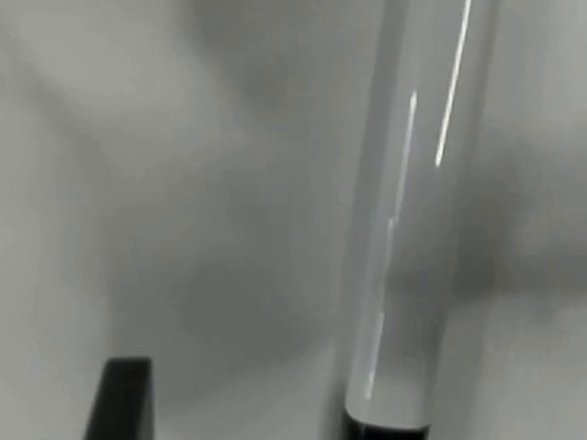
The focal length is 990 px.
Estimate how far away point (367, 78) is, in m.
0.205
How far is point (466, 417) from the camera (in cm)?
22.7
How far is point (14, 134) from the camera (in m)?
0.209
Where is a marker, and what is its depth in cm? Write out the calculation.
Location: (416, 227)
Opposite edges: (353, 214), (459, 231)
Apparent size = √((459 - 353)² + (231 - 214)²) = 107 px
Physical size ≈ 2.2 cm
Depth = focal length × physical size / apparent size = 990 × 2.2 / 107 = 20.4 cm
